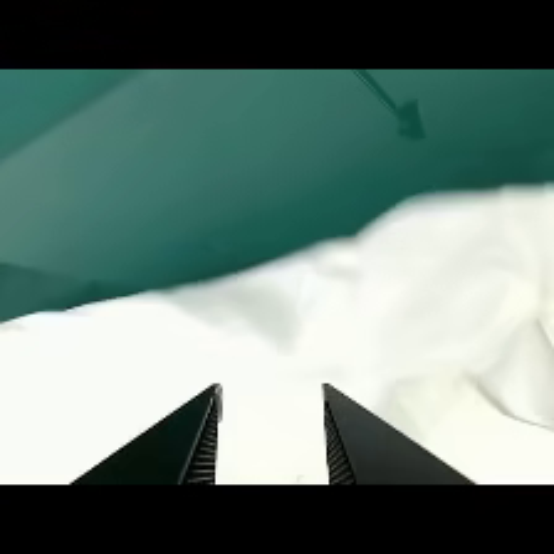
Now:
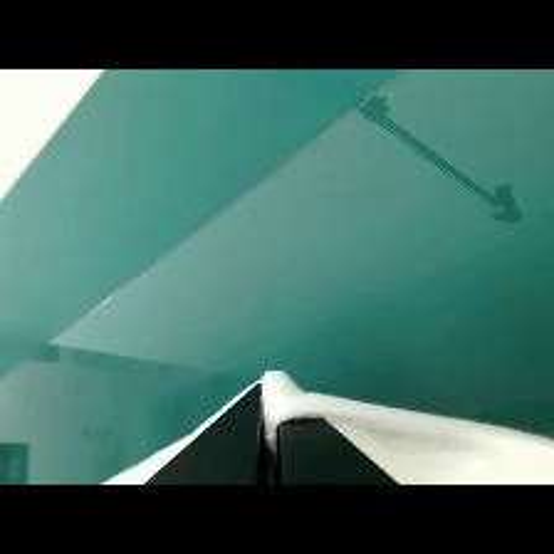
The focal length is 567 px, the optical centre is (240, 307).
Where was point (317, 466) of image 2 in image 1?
on the gripper
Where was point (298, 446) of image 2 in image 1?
on the gripper
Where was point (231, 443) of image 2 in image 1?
on the gripper
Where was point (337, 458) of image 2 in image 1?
on the gripper
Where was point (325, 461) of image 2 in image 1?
on the gripper
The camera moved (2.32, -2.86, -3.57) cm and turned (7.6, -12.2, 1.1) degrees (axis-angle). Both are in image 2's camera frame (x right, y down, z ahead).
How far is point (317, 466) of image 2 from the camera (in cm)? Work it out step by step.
Match in image 1: it moves with the camera, so can't triangulate
Depth by eye ~ 13.3 cm
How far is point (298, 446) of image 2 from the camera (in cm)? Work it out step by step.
Match in image 1: it moves with the camera, so can't triangulate
Depth by eye ~ 14.4 cm
